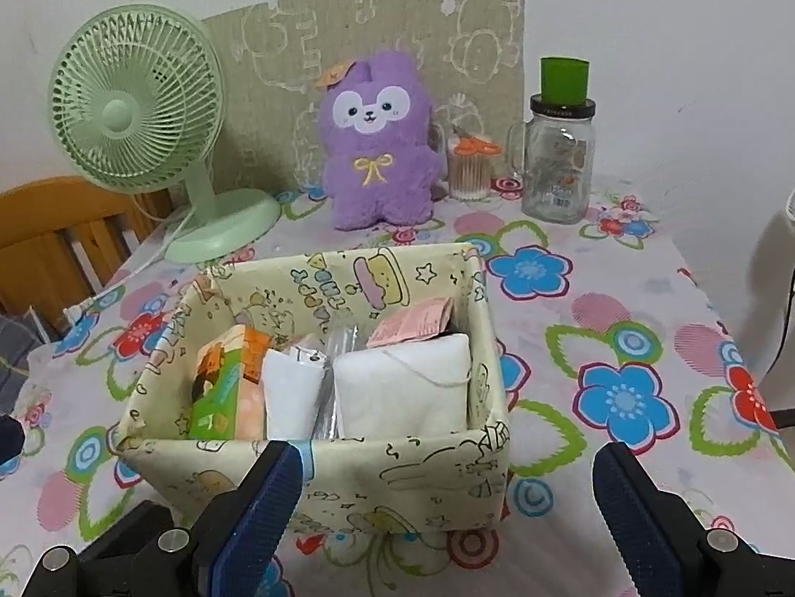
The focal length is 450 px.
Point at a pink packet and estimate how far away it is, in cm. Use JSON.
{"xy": [419, 321], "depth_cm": 23.7}
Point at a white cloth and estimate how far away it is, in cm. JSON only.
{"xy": [395, 390], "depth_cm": 20.9}
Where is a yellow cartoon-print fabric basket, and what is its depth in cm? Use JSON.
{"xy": [432, 483], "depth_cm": 19.5}
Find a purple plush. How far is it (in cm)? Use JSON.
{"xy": [383, 166], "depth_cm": 46.8}
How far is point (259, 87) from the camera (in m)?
0.514
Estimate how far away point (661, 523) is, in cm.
7.7
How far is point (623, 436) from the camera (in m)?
0.283
